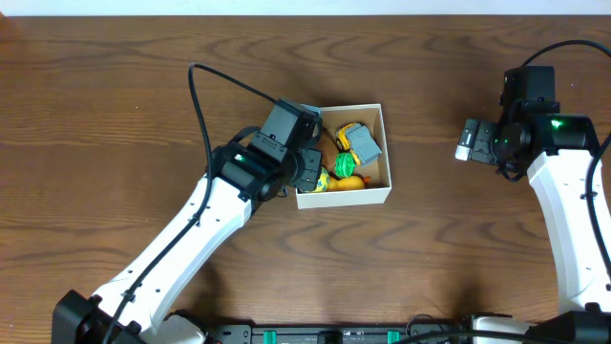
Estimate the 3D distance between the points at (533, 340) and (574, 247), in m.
0.11
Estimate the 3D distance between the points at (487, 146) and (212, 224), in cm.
45.8
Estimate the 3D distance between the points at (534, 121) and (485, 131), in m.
0.18
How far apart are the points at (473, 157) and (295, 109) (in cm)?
32.2
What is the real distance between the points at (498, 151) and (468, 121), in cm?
9.6
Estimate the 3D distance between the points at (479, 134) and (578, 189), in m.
0.24
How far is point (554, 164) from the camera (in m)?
0.48
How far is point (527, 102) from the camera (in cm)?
56.3
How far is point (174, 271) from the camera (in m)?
0.43
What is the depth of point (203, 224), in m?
0.46
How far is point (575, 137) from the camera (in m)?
0.50
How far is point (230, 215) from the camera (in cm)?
47.5
